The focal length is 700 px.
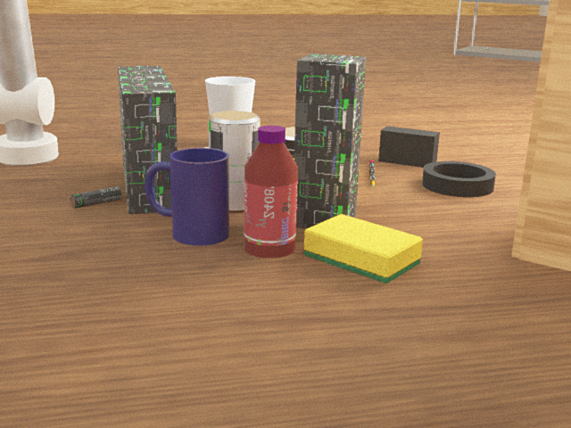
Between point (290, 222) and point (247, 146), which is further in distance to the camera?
point (247, 146)

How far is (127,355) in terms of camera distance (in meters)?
0.58

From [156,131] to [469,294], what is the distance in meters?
0.42

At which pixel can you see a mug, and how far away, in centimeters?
[195, 195], 77.9 centimeters

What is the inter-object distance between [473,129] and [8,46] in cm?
86.6

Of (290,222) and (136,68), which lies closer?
(290,222)

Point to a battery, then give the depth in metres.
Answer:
(95, 197), 0.912 metres

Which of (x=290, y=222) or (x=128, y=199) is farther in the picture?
(x=128, y=199)

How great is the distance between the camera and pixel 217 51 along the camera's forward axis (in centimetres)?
245.4

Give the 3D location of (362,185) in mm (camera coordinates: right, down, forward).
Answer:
(114, -43, 1033)

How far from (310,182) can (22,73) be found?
0.51m

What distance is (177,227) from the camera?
0.80 metres

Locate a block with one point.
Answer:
[408, 146]

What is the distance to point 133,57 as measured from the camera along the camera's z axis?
2259 mm

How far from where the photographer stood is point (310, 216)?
33.52 inches

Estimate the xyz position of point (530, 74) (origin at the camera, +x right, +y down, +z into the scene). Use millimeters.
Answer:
(728, -415, 2098)

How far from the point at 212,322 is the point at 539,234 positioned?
376 mm

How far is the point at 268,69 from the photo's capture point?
206.9 centimetres

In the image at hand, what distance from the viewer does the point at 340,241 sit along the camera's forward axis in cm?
74.4

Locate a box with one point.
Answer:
(146, 133)

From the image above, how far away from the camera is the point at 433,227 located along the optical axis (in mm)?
874
